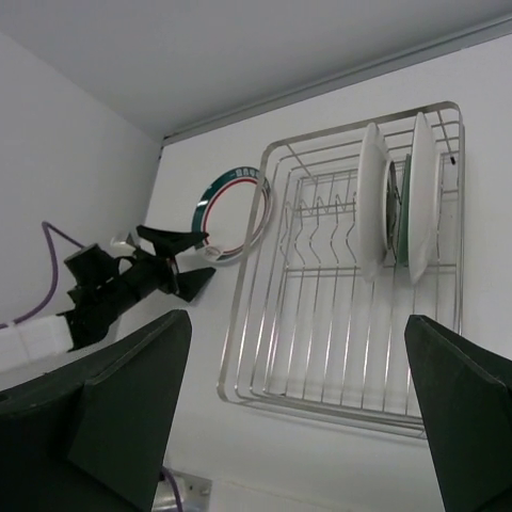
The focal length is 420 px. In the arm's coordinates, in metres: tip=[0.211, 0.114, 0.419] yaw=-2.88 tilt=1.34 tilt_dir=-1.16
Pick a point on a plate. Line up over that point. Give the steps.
Plate: at (426, 173)
Going straight down, the gripper lands at: (499, 414)
Error right in the picture ~ 0.003 m
Error up in the picture ~ 0.213 m
Picture right, in the arm's axes = (cos(yaw), sin(yaw)) = (cos(-2.88), sin(-2.88)) = (-0.966, -0.259)
Picture up, in the arm's axes = (-sin(yaw), cos(yaw)) = (0.259, -0.966)
Move = error right * picture right + error up * picture up = 0.003 * (-0.966, -0.259) + 0.213 * (0.259, -0.966) = (0.052, -0.207) m
New position = tip + move = (0.211, 0.114) + (0.052, -0.207) = (0.263, -0.093) m
Distance to move = sqrt(0.052**2 + (-0.207)**2) = 0.213 m
Lined up before the move (within 0.02 m)? 0.213 >= 0.02, so no
